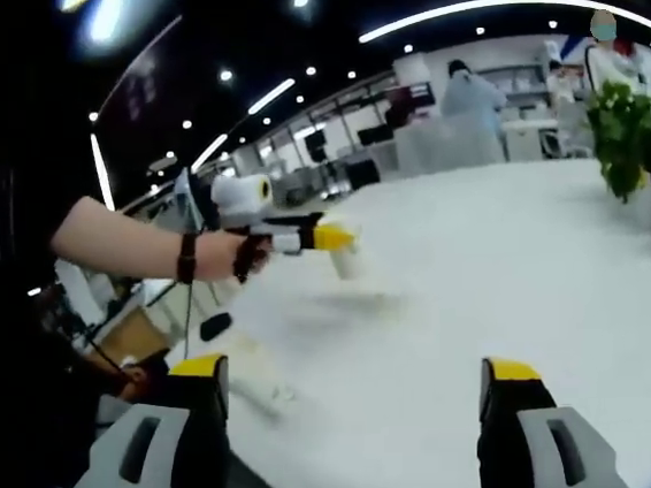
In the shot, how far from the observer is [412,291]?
385mm

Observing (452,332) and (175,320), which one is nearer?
(452,332)

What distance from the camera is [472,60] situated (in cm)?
301.4

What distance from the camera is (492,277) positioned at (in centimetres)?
32.0

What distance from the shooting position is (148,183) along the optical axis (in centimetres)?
484.0

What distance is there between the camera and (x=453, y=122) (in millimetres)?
917

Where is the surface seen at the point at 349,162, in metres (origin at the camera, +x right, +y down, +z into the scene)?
(0.449, -1.631, 4.712)

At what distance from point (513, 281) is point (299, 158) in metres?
5.973

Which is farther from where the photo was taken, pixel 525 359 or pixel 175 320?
pixel 175 320

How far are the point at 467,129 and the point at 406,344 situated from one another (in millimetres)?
1041

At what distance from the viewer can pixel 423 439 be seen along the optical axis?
16.6 centimetres

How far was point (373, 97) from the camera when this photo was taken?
491.3 cm

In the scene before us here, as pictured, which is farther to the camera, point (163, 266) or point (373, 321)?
point (373, 321)

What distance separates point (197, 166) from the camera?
5438 millimetres

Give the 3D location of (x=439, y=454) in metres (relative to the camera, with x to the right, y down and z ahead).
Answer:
(0.099, 0.194, 0.143)

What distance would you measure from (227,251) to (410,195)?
74.1 cm

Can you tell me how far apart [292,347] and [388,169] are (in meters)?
2.072
